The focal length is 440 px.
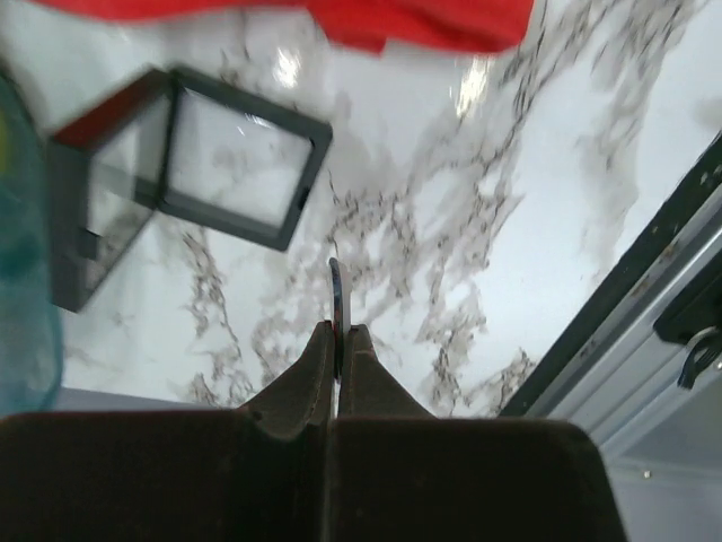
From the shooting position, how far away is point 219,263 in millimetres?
246

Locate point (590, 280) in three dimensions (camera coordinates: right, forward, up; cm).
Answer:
(13.1, 25.4, -0.2)

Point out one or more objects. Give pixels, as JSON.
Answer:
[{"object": "brooch", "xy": [335, 291]}]

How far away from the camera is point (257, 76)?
0.179 meters

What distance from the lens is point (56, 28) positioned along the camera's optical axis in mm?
168

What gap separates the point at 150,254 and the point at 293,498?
0.716 feet

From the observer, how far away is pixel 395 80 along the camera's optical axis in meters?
0.180

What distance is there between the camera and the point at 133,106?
144mm

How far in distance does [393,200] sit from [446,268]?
0.177 ft

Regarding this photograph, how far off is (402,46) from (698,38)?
0.115 metres

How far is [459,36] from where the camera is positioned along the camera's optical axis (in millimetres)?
150

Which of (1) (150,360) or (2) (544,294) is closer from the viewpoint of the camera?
(2) (544,294)

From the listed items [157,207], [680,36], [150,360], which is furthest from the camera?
[150,360]

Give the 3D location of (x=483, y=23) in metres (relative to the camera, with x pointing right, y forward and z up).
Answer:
(0.039, 0.141, 0.082)

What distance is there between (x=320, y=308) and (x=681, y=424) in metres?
0.313

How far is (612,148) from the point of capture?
0.654 ft

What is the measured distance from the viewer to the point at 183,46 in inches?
6.76

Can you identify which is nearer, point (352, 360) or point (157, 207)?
point (352, 360)
